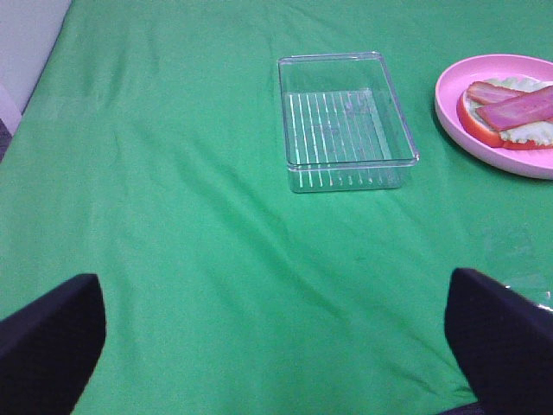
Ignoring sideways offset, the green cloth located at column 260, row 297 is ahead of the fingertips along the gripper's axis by 223 millimetres.
